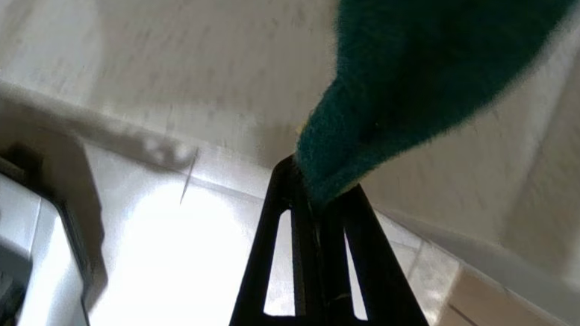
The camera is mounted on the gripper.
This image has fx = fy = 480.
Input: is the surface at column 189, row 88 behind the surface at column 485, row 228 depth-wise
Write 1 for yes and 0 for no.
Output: 0
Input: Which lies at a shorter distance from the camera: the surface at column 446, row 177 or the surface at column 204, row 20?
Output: the surface at column 204, row 20
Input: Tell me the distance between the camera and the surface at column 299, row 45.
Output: 20.6 cm
